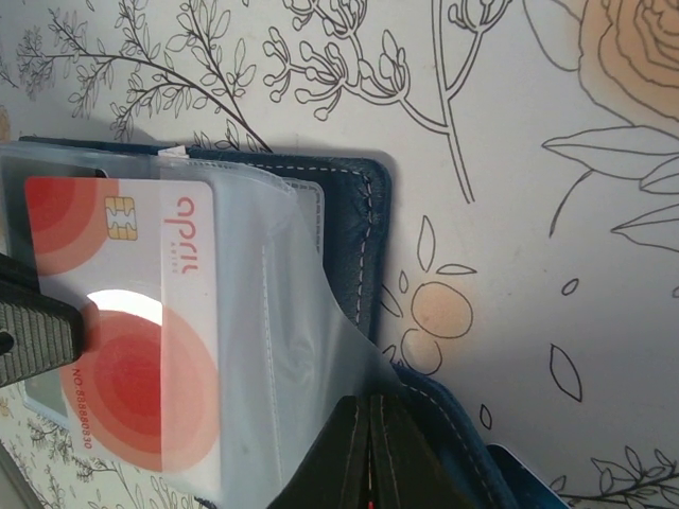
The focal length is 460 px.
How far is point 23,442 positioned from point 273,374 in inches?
7.51

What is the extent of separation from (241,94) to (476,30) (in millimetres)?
58

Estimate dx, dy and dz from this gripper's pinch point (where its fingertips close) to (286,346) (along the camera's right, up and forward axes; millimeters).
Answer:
(-20, 14, 10)

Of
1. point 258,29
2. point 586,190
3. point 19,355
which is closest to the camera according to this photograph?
point 586,190

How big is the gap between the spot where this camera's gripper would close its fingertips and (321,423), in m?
0.01

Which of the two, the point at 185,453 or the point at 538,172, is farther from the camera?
the point at 185,453

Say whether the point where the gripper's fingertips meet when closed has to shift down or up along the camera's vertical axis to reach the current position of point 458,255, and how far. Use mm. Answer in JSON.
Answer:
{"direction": "up", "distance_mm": 35}

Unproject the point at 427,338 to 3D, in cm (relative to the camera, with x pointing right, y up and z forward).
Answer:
(1.7, -1.7, 8.9)

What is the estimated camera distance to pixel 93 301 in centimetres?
12.9

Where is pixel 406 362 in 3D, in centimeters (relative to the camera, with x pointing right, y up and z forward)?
(1.4, -2.2, 9.3)

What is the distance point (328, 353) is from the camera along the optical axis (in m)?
0.10

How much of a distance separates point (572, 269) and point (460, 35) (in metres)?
0.04

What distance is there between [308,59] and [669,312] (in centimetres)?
8.2

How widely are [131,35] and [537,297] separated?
0.13 metres

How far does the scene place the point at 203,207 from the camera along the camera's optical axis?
0.11m

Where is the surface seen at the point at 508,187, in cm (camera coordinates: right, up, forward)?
(2.9, 1.1, 7.6)

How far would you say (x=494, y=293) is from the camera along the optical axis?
8.0 cm

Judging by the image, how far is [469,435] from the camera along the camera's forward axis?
85mm

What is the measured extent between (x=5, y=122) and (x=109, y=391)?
125mm

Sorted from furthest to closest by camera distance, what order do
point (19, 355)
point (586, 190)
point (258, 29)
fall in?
1. point (19, 355)
2. point (258, 29)
3. point (586, 190)

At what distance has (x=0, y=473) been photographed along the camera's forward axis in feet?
0.84

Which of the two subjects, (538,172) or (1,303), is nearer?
(538,172)

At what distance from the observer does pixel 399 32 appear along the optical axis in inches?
3.32

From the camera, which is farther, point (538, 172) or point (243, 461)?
point (243, 461)

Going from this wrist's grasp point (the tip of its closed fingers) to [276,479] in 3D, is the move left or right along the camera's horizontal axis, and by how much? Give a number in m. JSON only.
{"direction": "left", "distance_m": 0.023}

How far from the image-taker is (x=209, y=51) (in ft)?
0.38

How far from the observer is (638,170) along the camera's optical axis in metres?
0.07
